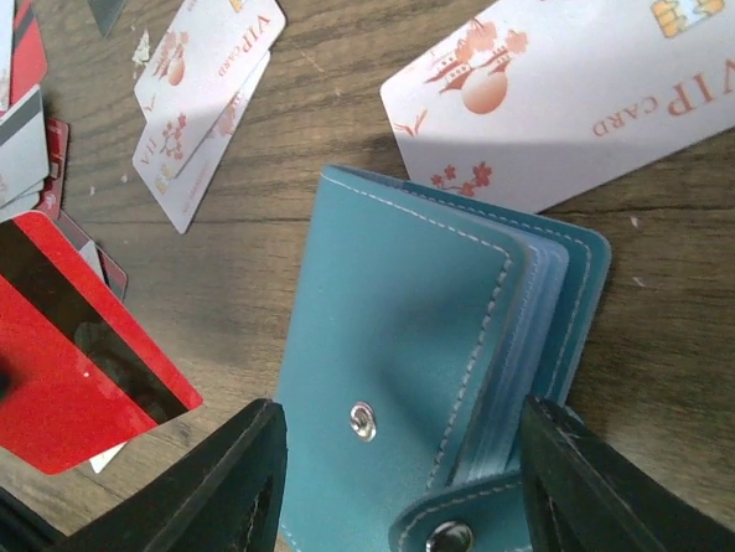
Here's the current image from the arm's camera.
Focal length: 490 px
Measured only along the gripper's pointing direction, how far away from the fingertips is the card holder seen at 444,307 in inches?
=> 0.4
How do I reposition the tool tip sideways and up or down so it's aimed at the white VIP card seen at 612,62 in inches? Use signs: + is right and down.
=> 1.9, -2.6
Which way should the end effector shift to line up with the red VIP card seen at 92,378, left or right?
=> left
What distance is the red VIP card seen at 92,378 from the camera at in inches?
=> 5.6
How much more must the gripper move forward for its fingers to be level with the white VIP card seen at 612,62 in inches?
=> 1.8
In which direction and by how much should the end effector translate sideways to align with the card holder in inches? Count right as positive.
=> 0.3
how far up or down should you move the gripper, in its own frame, to line up on the card holder in inches? Positive means down.
=> -0.8
